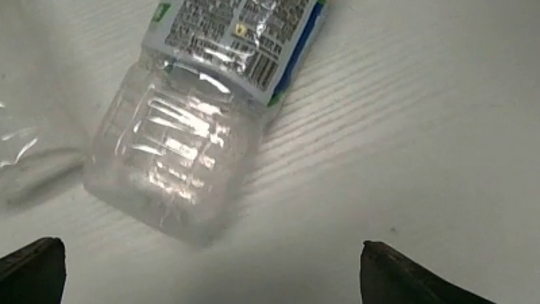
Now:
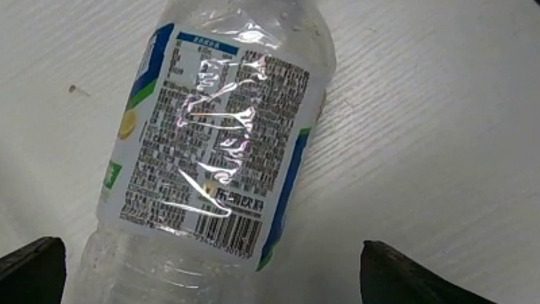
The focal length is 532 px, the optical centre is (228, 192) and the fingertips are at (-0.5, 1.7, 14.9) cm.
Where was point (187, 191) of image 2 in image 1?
[223, 28]
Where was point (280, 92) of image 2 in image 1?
out of view
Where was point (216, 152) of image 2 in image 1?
[251, 0]
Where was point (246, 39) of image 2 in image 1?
out of view
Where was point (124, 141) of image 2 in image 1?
out of view
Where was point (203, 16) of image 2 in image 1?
out of view
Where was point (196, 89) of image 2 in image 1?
out of view
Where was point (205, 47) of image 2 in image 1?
out of view
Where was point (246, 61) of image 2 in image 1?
out of view
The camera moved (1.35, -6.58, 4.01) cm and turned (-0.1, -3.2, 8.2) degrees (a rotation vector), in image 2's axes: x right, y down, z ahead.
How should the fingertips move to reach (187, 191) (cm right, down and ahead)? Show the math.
In image 1: (223, 28)
Lens distortion: small
Corrected for the turn = (223, 28) rotated by (0.1, 3.2, -8.2) degrees = (229, 27)
Parallax in y = 27 - 191 = -164 px
Pixels from centre = 27 - 192 = -165 px
Depth = (focal length × move down - pixels from centre × move ahead) / parallax = (532 × (-6.58) - (-165) × 4.01) / (-164) = (-3500.56 - (-661.65)) / (-164) = -2838.91 / (-164) = 17.3 cm
Right of the camera = (x - centre x) × depth / focal length = (187 - 228) × 17.3 / 532 = -1.3 cm
Down from the camera = (y - centre y) × depth / focal length = (191 - 192) × 17.3 / 532 = 0.0 cm
From the fingertips = (right, down, depth) - fingertips = (-1.3, 0.0, 17.3) - (-0.5, 1.7, 14.9) = (-0.8, -1.7, 2.4) cm
Between the fingers? no
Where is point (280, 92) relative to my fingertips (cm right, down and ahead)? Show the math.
In image 1: out of view, so can't triangulate
Depth ≈ 17.1 cm
Right of the camera = (x - centre x) × depth / focal length = (280 - 228) × 17.1 / 532 = 1.7 cm
Down from the camera = (y - centre y) × depth / focal length = (92 - 192) × 17.1 / 532 = -3.2 cm
From the fingertips = (right, down, depth) - fingertips = (1.7, -3.2, 17.1) - (-0.5, 1.7, 14.9) = (2.2, -4.9, 2.2) cm
Between the fingers? no
